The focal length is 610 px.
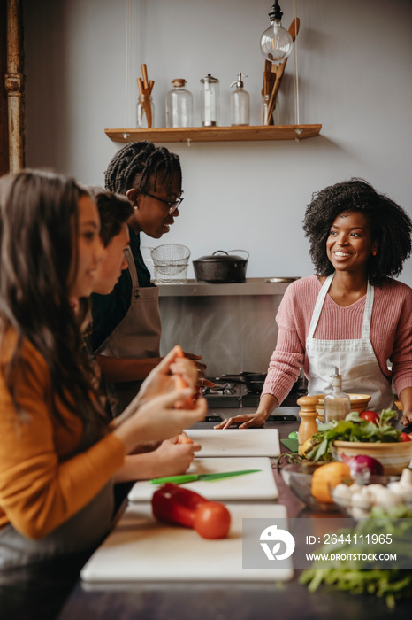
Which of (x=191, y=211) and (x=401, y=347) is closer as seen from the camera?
(x=401, y=347)

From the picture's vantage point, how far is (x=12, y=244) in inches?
33.8

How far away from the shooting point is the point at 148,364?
1771 mm

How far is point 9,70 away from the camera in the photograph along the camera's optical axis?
10.2 feet

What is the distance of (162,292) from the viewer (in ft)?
9.78

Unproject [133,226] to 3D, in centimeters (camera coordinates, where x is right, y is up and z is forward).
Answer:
(-23, 27, 197)

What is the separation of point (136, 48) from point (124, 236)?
228 cm

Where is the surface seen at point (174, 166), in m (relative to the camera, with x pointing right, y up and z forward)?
(-0.10, 0.48, 2.03)

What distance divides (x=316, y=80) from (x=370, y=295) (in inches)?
62.0

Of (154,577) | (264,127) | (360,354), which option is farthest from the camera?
(264,127)

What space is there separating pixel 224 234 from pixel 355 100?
98 centimetres

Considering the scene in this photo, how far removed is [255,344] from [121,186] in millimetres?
1426

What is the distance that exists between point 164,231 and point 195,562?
1.39 metres

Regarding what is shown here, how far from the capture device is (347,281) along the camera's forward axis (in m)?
2.17

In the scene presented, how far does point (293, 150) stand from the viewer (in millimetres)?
3248

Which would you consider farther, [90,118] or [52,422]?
[90,118]

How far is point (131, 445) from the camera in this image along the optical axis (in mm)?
931

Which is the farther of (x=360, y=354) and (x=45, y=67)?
(x=45, y=67)

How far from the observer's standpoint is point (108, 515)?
1014 mm

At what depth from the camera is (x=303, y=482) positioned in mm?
1105

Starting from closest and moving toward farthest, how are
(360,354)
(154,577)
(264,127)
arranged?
(154,577)
(360,354)
(264,127)

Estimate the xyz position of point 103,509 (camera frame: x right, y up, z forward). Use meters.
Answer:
(-0.17, -0.32, 0.99)

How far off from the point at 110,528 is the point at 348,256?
4.48ft
